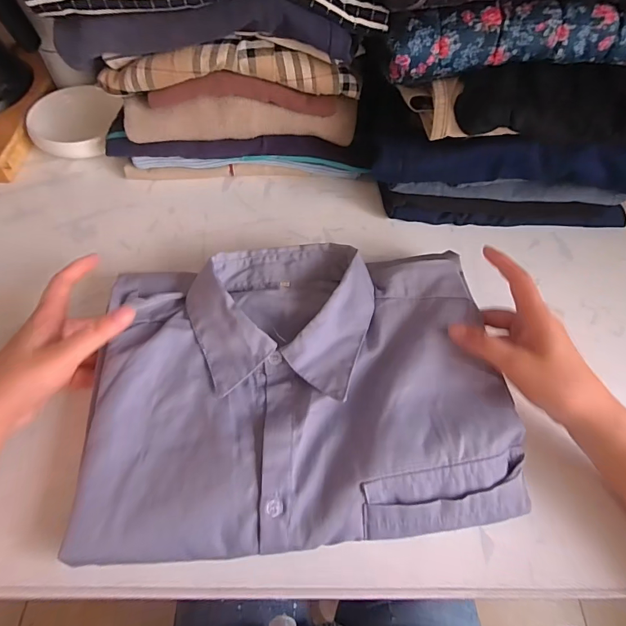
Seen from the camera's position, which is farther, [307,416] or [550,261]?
[550,261]

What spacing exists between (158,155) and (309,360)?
0.298 meters

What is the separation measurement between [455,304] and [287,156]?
0.825ft

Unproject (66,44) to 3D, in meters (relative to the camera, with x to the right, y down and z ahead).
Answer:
(-0.232, -0.253, 0.364)

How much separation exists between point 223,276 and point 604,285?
40.8cm

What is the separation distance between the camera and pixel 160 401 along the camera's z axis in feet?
1.050

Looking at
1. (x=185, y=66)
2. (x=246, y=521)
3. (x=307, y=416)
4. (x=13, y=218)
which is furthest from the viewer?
(x=13, y=218)

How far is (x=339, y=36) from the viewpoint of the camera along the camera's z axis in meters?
0.334

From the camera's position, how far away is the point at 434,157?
0.375m

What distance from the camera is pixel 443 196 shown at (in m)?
0.427

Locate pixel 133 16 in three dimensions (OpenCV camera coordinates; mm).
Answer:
(-153, -253, 328)

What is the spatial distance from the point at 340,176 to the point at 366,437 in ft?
1.048

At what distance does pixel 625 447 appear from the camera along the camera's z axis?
11.05 inches

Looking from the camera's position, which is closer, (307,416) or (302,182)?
(307,416)

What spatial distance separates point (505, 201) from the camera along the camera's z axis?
16.77 inches

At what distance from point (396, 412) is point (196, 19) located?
0.369 meters

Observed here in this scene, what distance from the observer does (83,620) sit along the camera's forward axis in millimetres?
852

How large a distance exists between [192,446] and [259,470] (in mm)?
54

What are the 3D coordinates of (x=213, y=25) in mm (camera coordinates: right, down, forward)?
(-87, -251, 335)

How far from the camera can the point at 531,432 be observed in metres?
0.345

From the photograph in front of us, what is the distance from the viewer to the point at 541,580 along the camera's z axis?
0.303m

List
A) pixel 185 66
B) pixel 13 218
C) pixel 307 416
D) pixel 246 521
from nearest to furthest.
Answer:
1. pixel 246 521
2. pixel 307 416
3. pixel 185 66
4. pixel 13 218

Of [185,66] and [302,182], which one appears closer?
[185,66]
